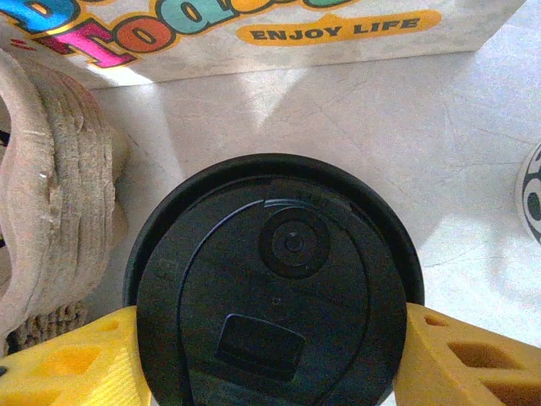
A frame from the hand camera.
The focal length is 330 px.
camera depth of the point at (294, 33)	122 mm
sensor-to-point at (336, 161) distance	155 mm
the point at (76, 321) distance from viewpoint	146 mm
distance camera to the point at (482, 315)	143 mm
